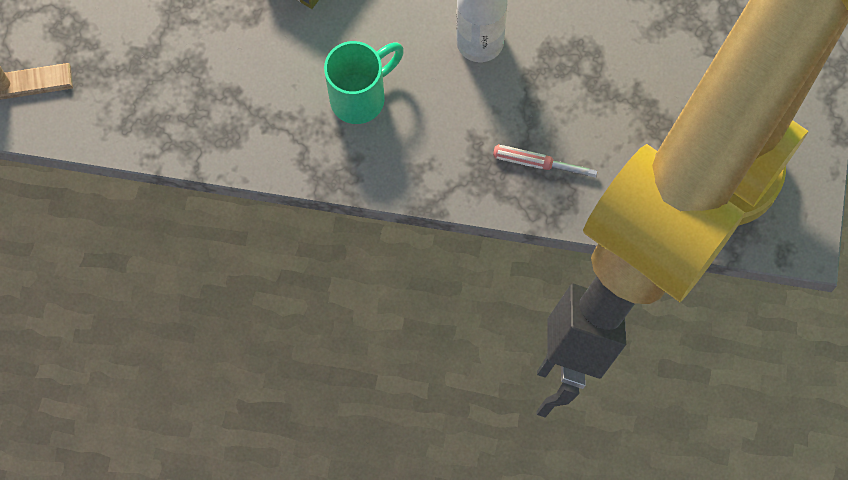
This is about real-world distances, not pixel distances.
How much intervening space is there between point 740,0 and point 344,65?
48.4 cm

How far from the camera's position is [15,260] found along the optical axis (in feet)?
8.76

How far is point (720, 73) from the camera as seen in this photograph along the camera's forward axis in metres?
1.36

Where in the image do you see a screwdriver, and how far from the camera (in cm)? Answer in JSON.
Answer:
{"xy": [538, 160], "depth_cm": 182.4}

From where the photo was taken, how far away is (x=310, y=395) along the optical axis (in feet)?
8.51

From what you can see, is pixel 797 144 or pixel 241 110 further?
pixel 241 110

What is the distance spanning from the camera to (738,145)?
1.37 meters

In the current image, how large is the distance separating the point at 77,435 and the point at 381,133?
0.99m

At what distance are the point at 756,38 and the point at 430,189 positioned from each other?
1.897 feet

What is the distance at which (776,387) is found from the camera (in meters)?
2.59

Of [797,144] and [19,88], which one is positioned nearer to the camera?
[797,144]

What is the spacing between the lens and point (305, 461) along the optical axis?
256.0cm

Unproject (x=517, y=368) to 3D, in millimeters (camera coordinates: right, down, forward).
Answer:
(154, 211, 2602)

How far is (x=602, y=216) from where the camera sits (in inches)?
55.85

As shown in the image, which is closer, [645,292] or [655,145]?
[645,292]

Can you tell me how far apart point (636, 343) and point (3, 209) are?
3.590 feet

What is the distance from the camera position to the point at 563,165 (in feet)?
5.99

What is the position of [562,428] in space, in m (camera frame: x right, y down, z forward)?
(0.225, 0.306, 2.571)
